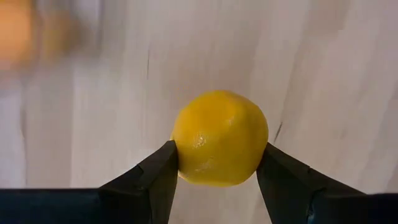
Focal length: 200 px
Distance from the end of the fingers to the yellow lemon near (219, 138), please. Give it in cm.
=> 2.5 centimeters
